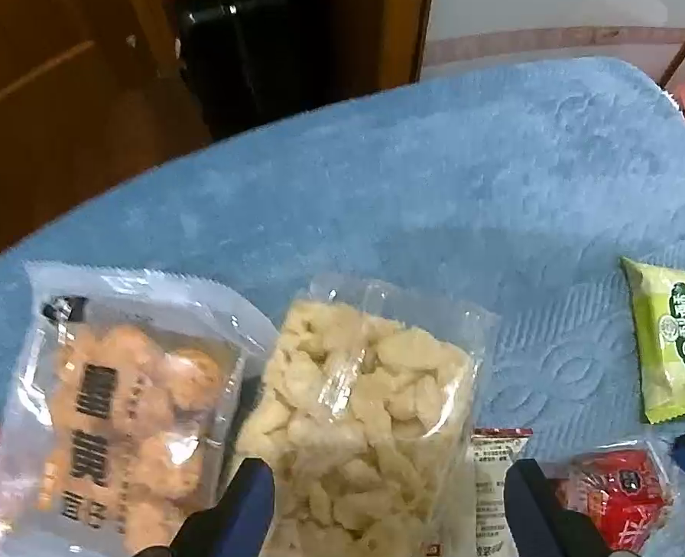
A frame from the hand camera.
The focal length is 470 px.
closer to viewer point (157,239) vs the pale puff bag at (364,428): the pale puff bag at (364,428)
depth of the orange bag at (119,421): 0.129 metres
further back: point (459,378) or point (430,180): point (430,180)
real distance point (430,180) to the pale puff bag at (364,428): 0.116 metres
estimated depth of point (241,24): 0.721 metres
